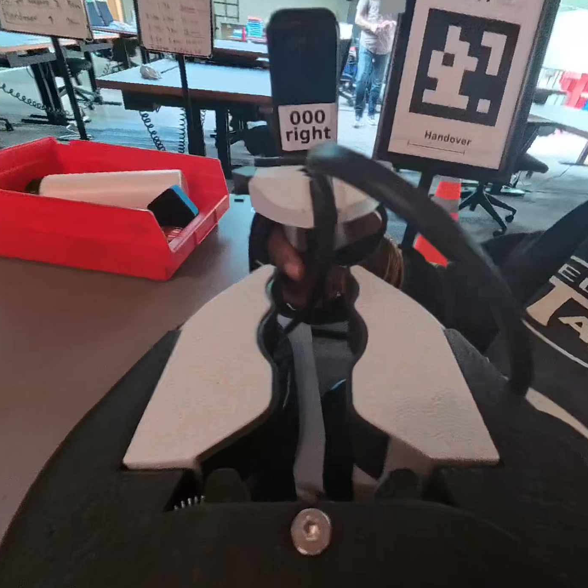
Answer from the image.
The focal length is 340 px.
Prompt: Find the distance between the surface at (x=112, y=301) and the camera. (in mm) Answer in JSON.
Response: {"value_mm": 417}

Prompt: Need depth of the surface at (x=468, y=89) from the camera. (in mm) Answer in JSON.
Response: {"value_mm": 545}

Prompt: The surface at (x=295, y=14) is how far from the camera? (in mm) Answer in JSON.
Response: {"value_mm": 201}

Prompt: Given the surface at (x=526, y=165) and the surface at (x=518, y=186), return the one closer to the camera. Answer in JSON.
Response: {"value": "surface at (x=526, y=165)"}

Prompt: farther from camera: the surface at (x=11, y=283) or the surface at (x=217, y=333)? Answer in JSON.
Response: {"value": "surface at (x=11, y=283)"}

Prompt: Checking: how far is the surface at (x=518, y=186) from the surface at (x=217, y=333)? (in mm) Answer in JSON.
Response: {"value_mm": 3833}

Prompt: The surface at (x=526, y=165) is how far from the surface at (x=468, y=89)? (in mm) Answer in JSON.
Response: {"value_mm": 2192}

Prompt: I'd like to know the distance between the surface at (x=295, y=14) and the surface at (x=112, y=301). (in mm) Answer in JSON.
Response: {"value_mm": 349}

